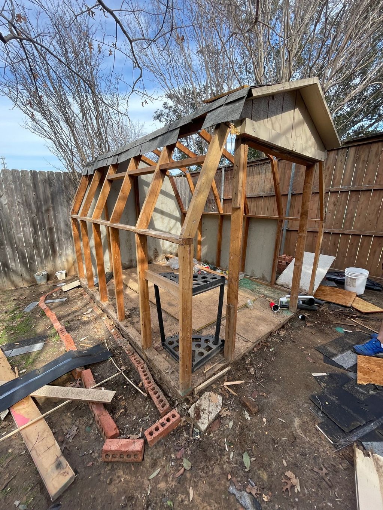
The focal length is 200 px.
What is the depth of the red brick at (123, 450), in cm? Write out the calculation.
Endpoints: (101, 450), (144, 451)
Real span ~ 32.5 cm
Span in the image = sqrt((144 - 101)**2 + (451 - 450)**2) = 43 px
Depth = focal length * real span / span in the image = 200 * 32.5 / 43 = 151.2 cm
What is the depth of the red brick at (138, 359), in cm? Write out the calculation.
Endpoints: (132, 353), (144, 370)
Real span ~ 25.1 cm
Span in the image = sqrt((144 - 132)**2 + (370 - 353)**2) = 21 px
Depth = focal length * real span / span in the image = 200 * 25.1 / 21 = 239.0 cm
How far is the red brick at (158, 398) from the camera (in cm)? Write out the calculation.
Endpoints: (150, 385), (167, 413)
Real span ~ 31.9 cm
Span in the image = sqrt((167 - 150)**2 + (413 - 385)**2) = 33 px
Depth = focal length * real span / span in the image = 200 * 31.9 / 33 = 193.3 cm
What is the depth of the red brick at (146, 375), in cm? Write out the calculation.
Endpoints: (137, 365), (149, 391)
Real span ~ 30.8 cm
Span in the image = sqrt((149 - 137)**2 + (391 - 365)**2) = 29 px
Depth = focal length * real span / span in the image = 200 * 30.8 / 29 = 212.4 cm
